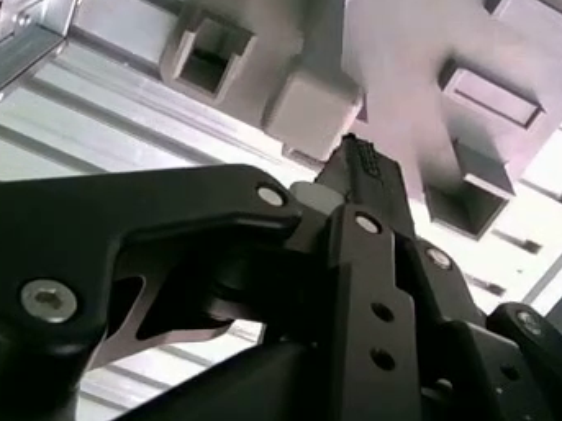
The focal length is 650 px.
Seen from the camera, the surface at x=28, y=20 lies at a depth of 32.9cm.
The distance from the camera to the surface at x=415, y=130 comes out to 37.3cm.
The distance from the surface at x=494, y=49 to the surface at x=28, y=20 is 24.0cm.
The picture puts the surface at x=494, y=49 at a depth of 34.4cm.
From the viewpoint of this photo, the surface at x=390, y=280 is 10.5cm away.
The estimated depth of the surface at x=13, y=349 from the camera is 7.0cm.
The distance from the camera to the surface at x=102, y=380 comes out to 50.5cm.
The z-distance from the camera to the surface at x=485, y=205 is 36.6cm.
